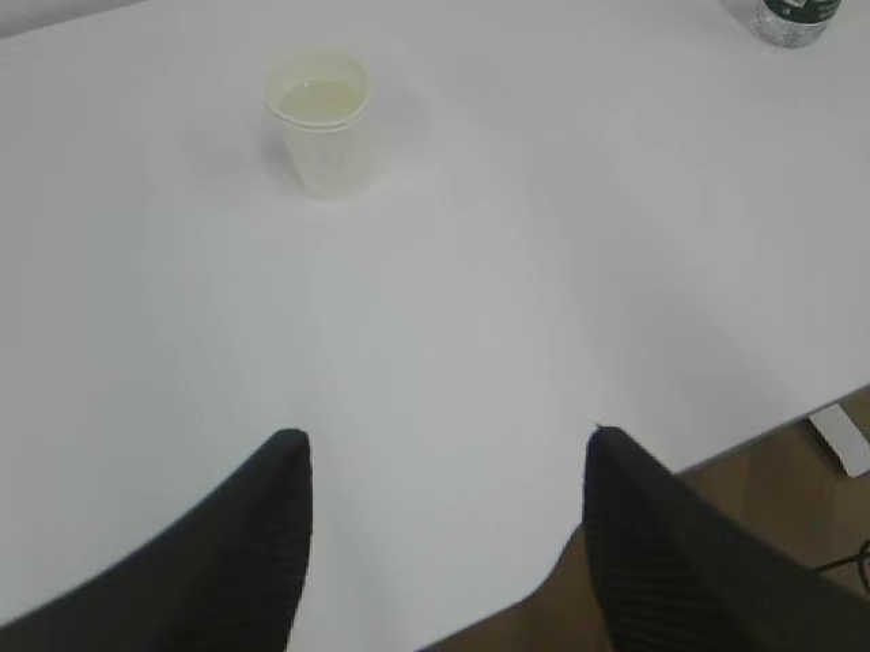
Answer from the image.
how far the bottle at (790,23) from the cup at (318,88)
Report lengths in inches. Use a full sentence.
As the crow flies, the bottle at (790,23) to the cup at (318,88) is 15.7 inches.
How wide should I open the fingers to get around the cup, in inches? Tell me briefly.
In reality, the cup is 2.1 inches wide.
Of the bottle and the cup, which is a longer way from the camera? Use a full sentence.
Between the bottle and the cup, the greater distance from the camera belongs to the bottle.
What's the real length of the cup, longest dimension, in inches? Tell me briefly.
Lengthwise, the cup comes in at around 3.9 inches.
